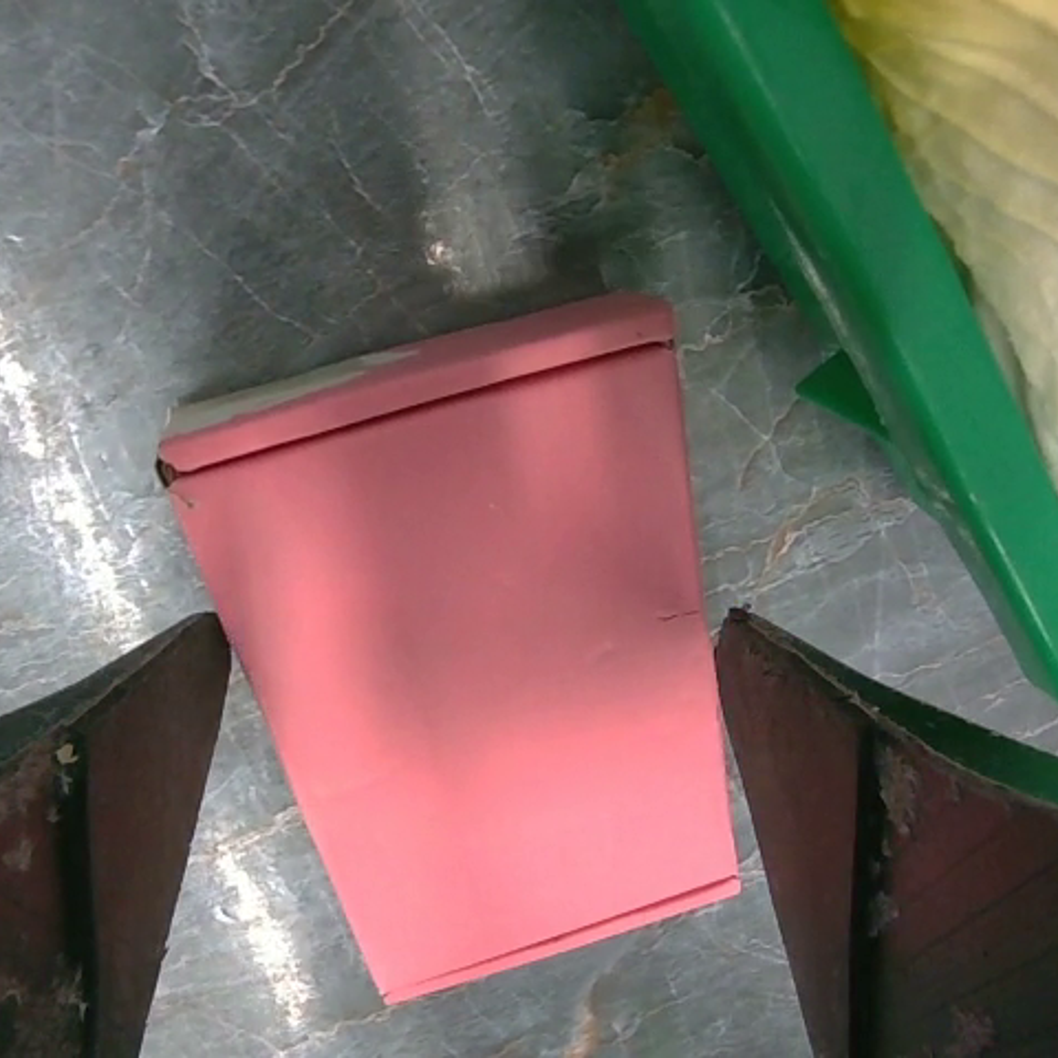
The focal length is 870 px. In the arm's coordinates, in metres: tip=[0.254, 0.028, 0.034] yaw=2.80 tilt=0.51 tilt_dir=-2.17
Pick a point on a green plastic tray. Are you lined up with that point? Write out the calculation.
Green plastic tray: at (763, 76)
Where the gripper would land: (470, 635)
Gap right in the image ≈ 0.024 m
Gap up in the image ≈ 0.083 m
Image right, in the arm's axes = (cos(yaw), sin(yaw)) = (cos(2.80), sin(2.80)) = (-0.942, 0.335)
Image up, in the arm's axes = (-sin(yaw), cos(yaw)) = (-0.335, -0.942)
Move = gap right × image right + gap up × image up = 0.024 × (-0.942, 0.335) + 0.083 × (-0.335, -0.942) = (-0.050, -0.070) m
New position = tip + move = (0.254, 0.028) + (-0.050, -0.070) = (0.204, -0.042) m
Length of the move = √((-0.050)² + (-0.070)²) = 0.086 m
Lined up (within 0.02 m)? 0.086 ≥ 0.02, so no
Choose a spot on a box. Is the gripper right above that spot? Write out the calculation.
Box: at (439, 530)
Where the gripper would land: (470, 635)
Gap right in the image ≈ -0.005 m
Gap up in the image ≈ 0.021 m
Image right, in the arm's axes = (cos(yaw), sin(yaw)) = (cos(2.80), sin(2.80)) = (-0.942, 0.335)
Image up, in the arm's axes = (-sin(yaw), cos(yaw)) = (-0.335, -0.942)
Move = gap right × image right + gap up × image up = -0.005 × (-0.942, 0.335) + 0.021 × (-0.335, -0.942) = (-0.002, -0.021) m
New position = tip + move = (0.254, 0.028) + (-0.002, -0.021) = (0.252, 0.007) m
Length of the move = √((-0.002)² + (-0.021)²) = 0.021 m
Lined up (within 0.02 m)? 0.021 ≥ 0.02, so no
